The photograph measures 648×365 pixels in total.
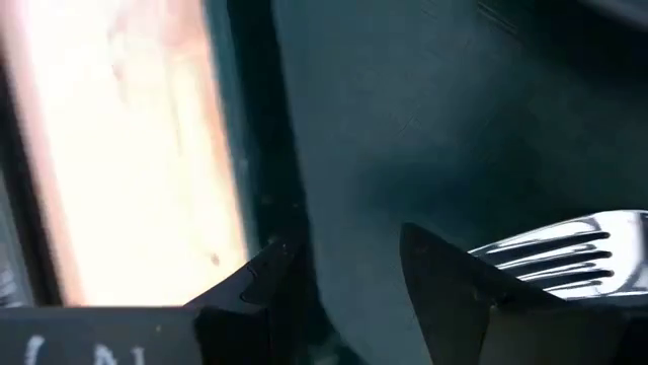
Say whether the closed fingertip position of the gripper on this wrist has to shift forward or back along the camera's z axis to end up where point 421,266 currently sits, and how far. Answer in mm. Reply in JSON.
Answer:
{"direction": "back", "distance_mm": 22}

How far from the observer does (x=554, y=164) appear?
10.7 cm

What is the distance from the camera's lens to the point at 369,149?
0.433 feet

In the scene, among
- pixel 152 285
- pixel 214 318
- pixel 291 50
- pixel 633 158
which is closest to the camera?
pixel 214 318

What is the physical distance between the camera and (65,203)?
0.226m

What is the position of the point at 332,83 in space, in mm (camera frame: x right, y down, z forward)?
(2, -42, 133)

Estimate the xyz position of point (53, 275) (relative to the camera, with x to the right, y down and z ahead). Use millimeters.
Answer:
(-194, 63, 230)

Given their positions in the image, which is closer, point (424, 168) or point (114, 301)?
point (424, 168)

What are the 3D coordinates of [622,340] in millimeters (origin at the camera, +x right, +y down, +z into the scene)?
(32, 17, 35)

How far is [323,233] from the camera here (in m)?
0.146

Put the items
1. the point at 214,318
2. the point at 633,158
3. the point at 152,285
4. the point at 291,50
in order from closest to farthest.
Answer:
the point at 214,318
the point at 633,158
the point at 291,50
the point at 152,285

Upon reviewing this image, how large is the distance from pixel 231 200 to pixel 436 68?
110 millimetres

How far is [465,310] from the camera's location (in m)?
0.066

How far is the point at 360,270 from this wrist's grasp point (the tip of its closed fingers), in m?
0.037

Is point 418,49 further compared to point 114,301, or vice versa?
point 114,301

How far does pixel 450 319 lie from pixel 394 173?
2.62 inches

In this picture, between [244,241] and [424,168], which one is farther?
[244,241]

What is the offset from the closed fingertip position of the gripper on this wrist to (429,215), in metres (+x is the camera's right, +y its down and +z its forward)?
(0.030, -0.008, 0.017)

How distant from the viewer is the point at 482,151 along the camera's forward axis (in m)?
0.115

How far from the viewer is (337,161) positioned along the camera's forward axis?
0.453 feet

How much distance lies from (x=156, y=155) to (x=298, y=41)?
10.5cm

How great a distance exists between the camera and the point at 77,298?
0.765 feet

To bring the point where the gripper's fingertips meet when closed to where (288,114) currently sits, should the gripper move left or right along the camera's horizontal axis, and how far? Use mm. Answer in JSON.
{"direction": "left", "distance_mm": 27}

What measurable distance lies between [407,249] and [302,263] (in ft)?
0.108

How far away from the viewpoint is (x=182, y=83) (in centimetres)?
16.9

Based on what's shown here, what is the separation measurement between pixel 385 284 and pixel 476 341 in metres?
0.076

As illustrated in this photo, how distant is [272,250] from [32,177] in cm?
24.5
